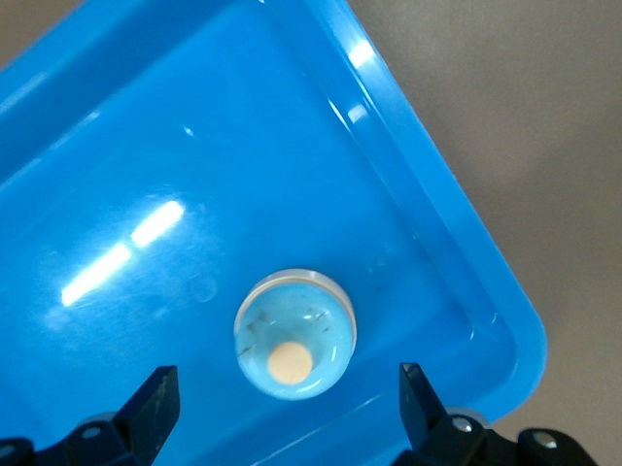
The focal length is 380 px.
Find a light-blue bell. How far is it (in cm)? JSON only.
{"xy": [293, 335], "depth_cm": 17.4}
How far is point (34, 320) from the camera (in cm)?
21.4
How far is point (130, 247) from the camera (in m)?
0.205
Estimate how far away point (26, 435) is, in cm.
22.6
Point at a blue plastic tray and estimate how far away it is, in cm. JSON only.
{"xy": [428, 203], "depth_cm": 17.0}
